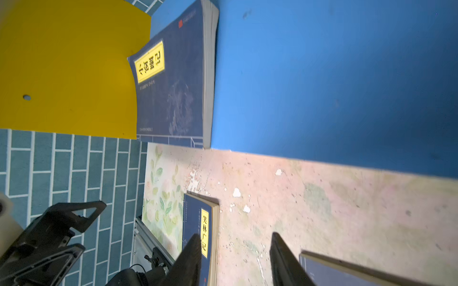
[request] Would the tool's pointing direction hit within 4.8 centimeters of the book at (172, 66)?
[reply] Nope
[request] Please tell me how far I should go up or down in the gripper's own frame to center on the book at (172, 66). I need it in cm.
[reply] The gripper's vertical error to the book at (172, 66), expressed in its own frame, is 8.4 centimeters up.
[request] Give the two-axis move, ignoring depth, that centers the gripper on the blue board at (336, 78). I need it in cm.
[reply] You point straight at the blue board at (336, 78) after moving 5.9 centimeters right and 8.0 centimeters up.
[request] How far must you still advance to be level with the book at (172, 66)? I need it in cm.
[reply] The book at (172, 66) lies ahead of the gripper tips, along the gripper axis, by 13.8 centimeters.
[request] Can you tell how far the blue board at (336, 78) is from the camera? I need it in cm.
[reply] The depth of the blue board at (336, 78) is 8.9 centimeters.
